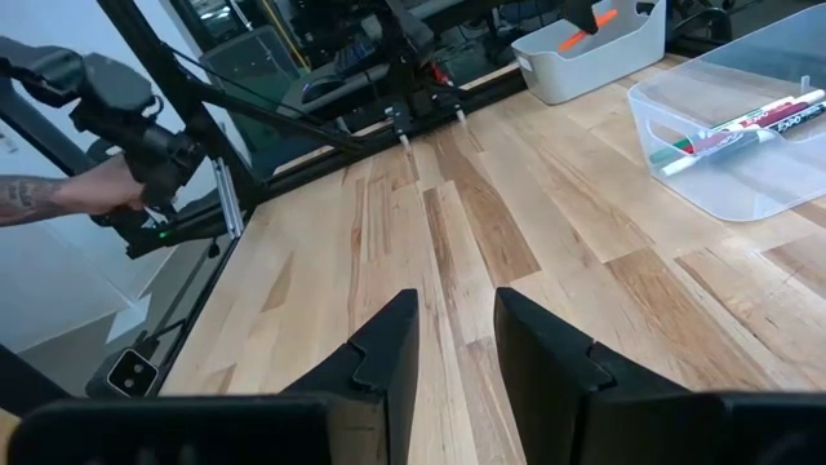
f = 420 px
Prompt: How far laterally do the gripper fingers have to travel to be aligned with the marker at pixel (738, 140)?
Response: 11 inches right

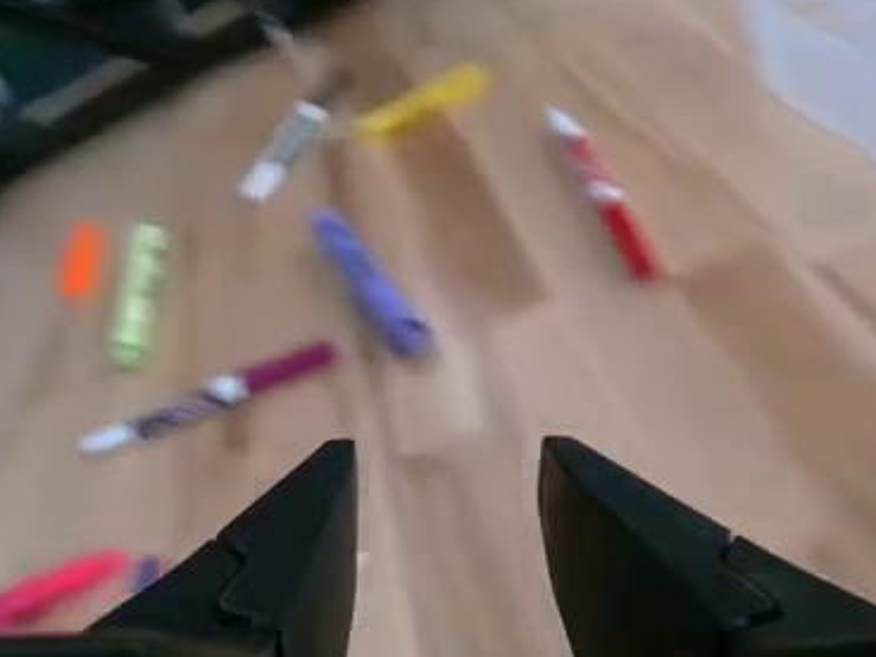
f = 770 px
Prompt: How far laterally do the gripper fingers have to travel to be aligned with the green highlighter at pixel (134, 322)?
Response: 6 inches left

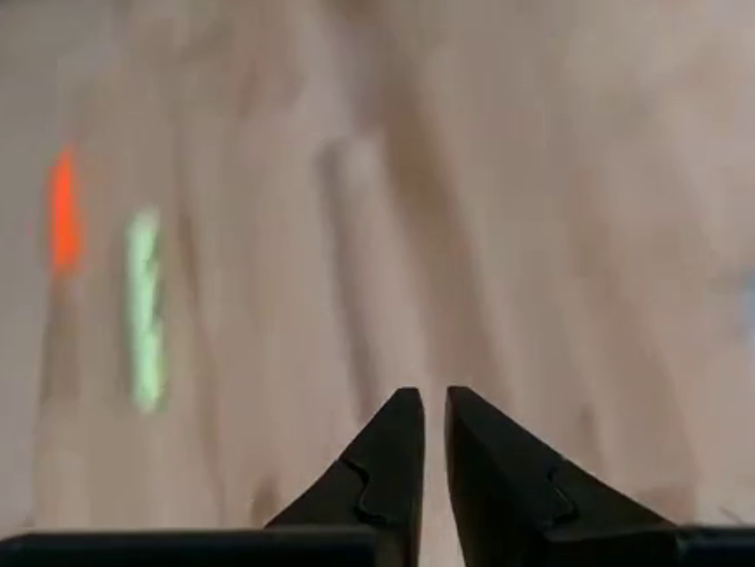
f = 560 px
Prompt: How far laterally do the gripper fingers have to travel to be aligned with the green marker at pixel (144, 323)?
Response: 7 inches left

